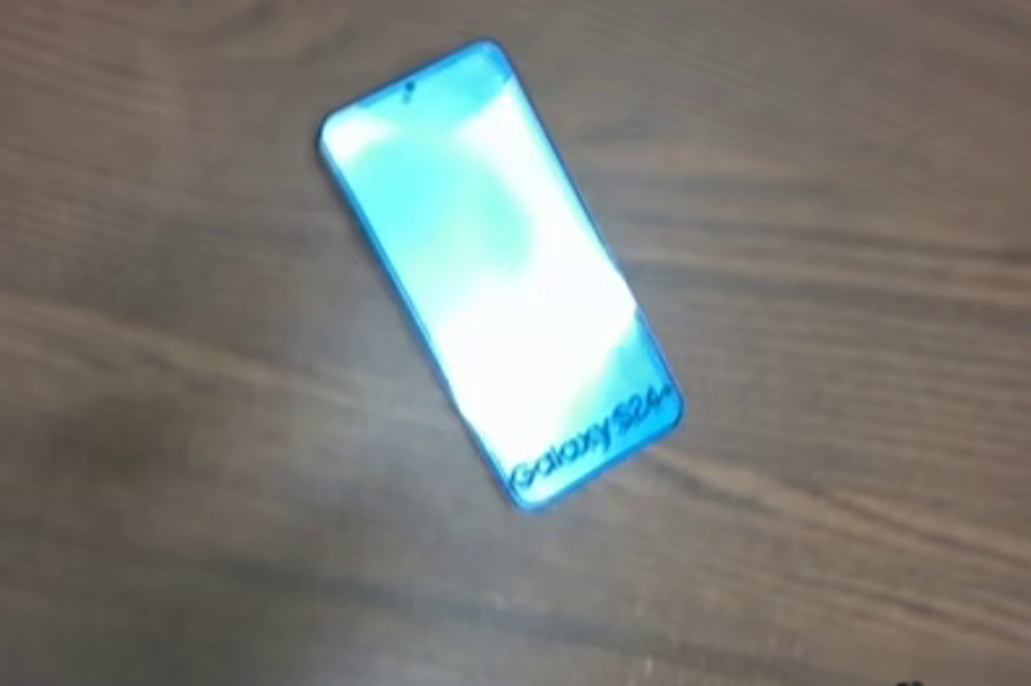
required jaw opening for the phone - 2.9 inches
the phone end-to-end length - 6.1 inches
